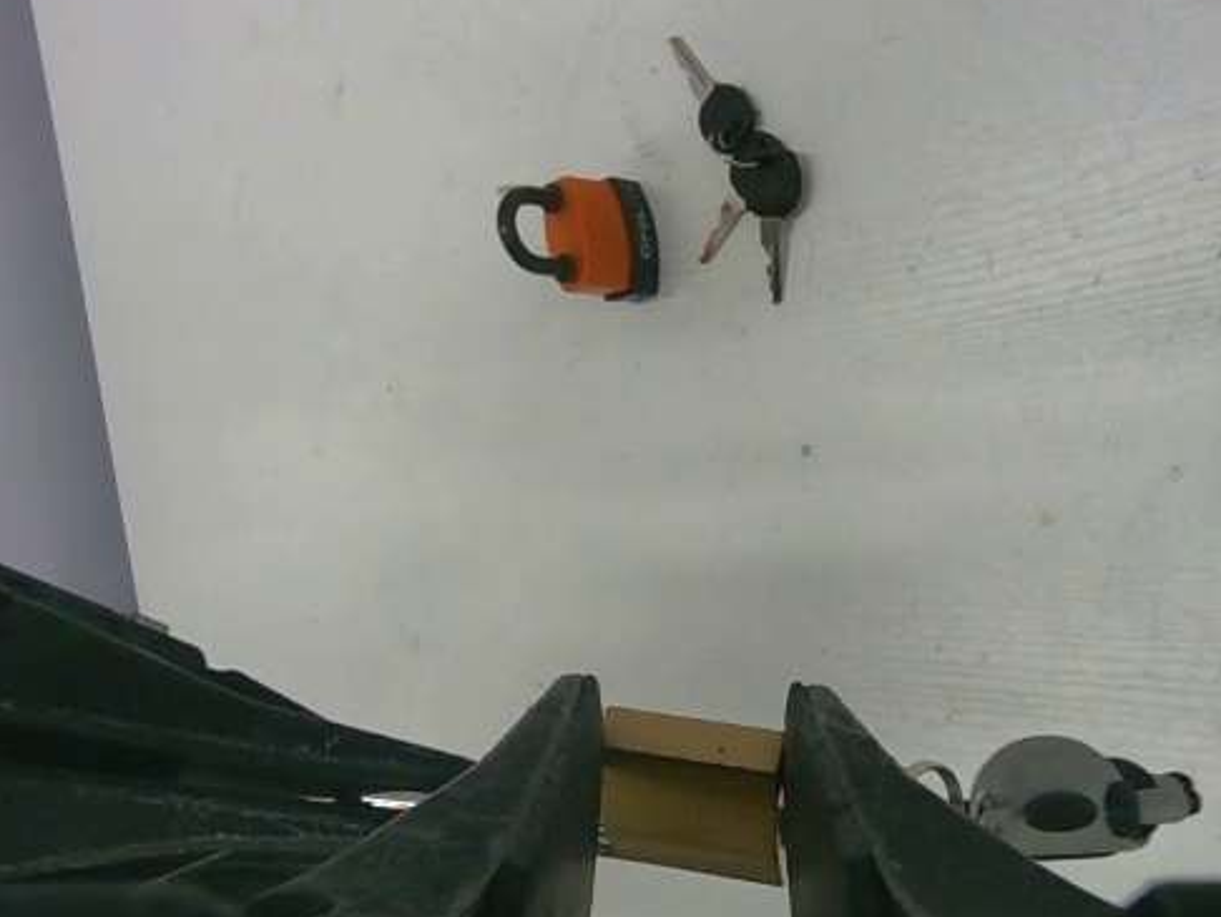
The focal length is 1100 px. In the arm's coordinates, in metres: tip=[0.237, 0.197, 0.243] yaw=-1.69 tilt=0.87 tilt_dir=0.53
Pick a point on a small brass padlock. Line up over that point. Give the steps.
Small brass padlock: pixel (692, 790)
Where the gripper would land: (1151, 484)
Error right in the image ≈ -0.001 m
Error up in the image ≈ -0.014 m
Image right, in the arm's axes = (cos(yaw), sin(yaw)) = (cos(-1.69), sin(-1.69)) = (-0.119, -0.993)
Image up, in the arm's axes = (-sin(yaw), cos(yaw)) = (0.993, -0.119)
Move = error right × image right + error up × image up = -0.001 × (-0.119, -0.993) + (-0.014) × (0.993, -0.119) = (-0.014, 0.003) m
Target = tip + move = (0.237, 0.197) + (-0.014, 0.003) = (0.223, 0.200) m
Distance to move = √((-0.014)² + 0.003²) = 0.014 m
Lined up before the move (within 0.02 m)? 0.014 < 0.02, so yes
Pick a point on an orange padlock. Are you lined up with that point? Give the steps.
Orange padlock: pixel (586, 234)
Where the gripper would land: (1151, 484)
Error right in the image ≈ -0.198 m
Error up in the image ≈ 0.081 m
Image right, in the arm's axes = (cos(yaw), sin(yaw)) = (cos(-1.69), sin(-1.69)) = (-0.119, -0.993)
Image up, in the arm's axes = (-sin(yaw), cos(yaw)) = (0.993, -0.119)
Move = error right × image right + error up × image up = -0.198 × (-0.119, -0.993) + 0.081 × (0.993, -0.119) = (0.104, 0.187) m
Target = tip + move = (0.237, 0.197) + (0.104, 0.187) = (0.341, 0.384) m
Distance to move = √(0.104² + 0.187²) = 0.214 m
Lined up (within 0.02 m)? 0.214 ≥ 0.02, so no
